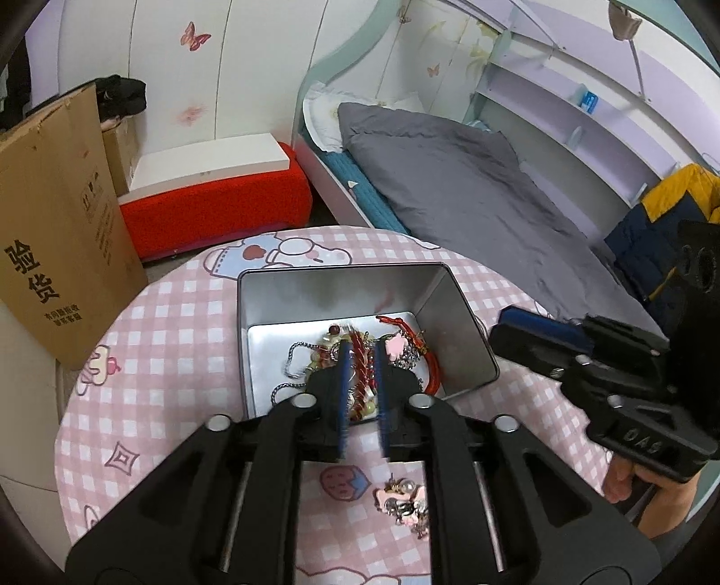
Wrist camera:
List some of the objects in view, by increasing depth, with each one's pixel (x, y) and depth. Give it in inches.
1. gray metal tray: [277, 309]; 7.3 in
2. red cord bracelet: [432, 387]; 7.7 in
3. white box: [156, 173]; 30.0 in
4. red stool: [173, 222]; 32.4 in
5. gray blanket: [458, 188]; 34.7 in
6. white pillow: [321, 102]; 40.6 in

